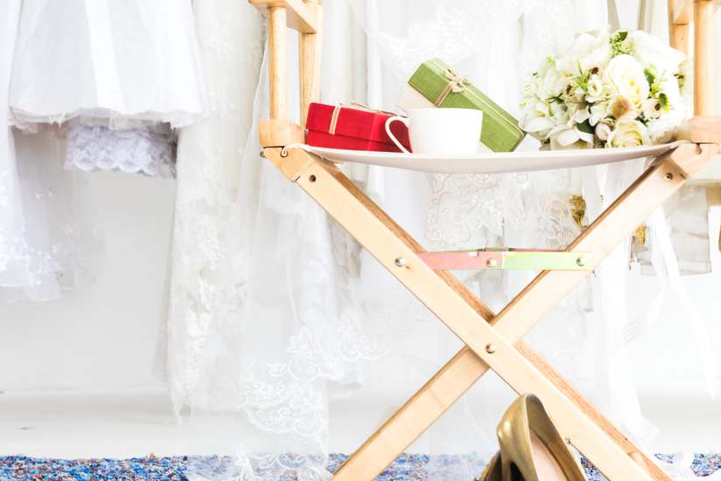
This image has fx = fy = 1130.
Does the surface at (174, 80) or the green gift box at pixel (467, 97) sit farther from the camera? surface at (174, 80)
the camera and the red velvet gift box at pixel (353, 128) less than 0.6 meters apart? No.
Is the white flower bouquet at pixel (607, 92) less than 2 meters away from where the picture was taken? Yes.
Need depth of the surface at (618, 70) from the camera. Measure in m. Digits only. 1.47
